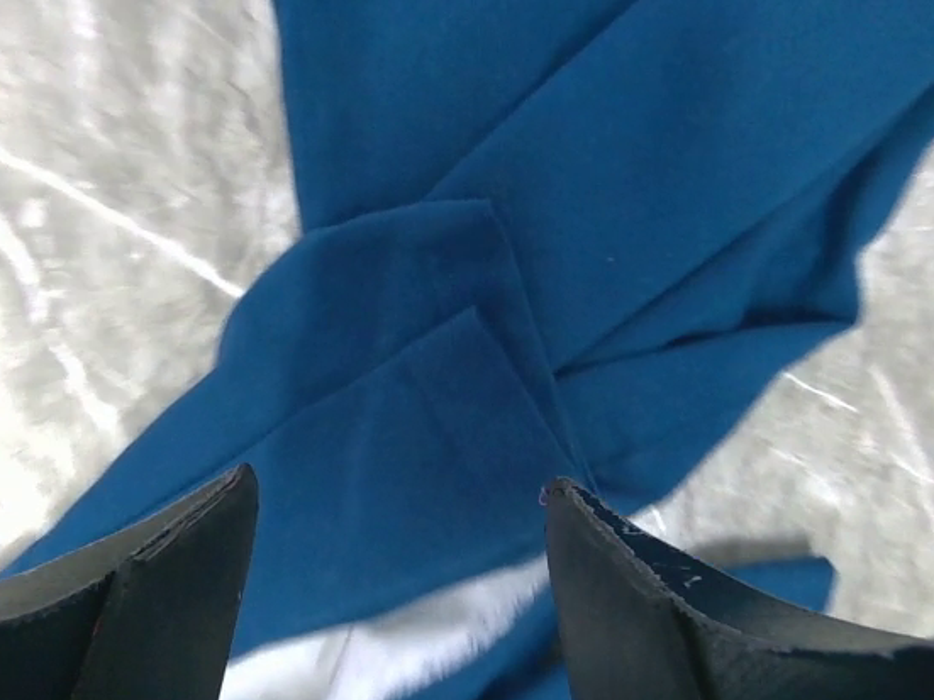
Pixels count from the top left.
Input: How far must I push the gripper forward so the fingertips line up with the fabric at <585, 212>? Tell me briefly.
Output: 7.8 centimetres.
Input: Tell me the sideways distance I'd have to cover to line up with the fabric at <585, 212>. Answer in a sentence.
Output: That's 4.9 centimetres to the right.
